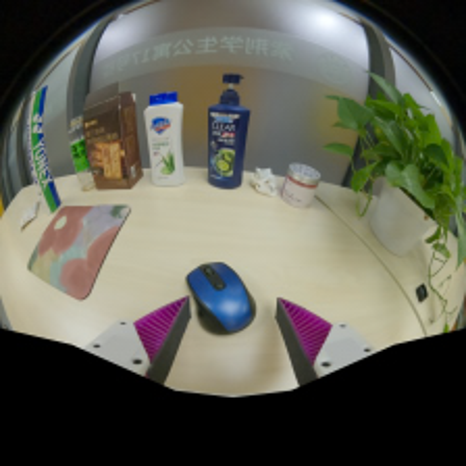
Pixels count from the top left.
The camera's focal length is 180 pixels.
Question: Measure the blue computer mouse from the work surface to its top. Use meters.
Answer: 0.039

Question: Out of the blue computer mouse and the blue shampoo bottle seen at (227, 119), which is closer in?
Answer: blue computer mouse

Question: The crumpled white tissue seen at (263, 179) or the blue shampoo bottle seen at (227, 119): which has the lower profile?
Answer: crumpled white tissue

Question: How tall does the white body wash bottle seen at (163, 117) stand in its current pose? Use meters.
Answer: 0.192

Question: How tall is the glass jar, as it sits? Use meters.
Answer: 0.070

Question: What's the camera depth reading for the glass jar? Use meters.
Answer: 0.317

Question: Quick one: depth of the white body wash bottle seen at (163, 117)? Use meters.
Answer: 0.264

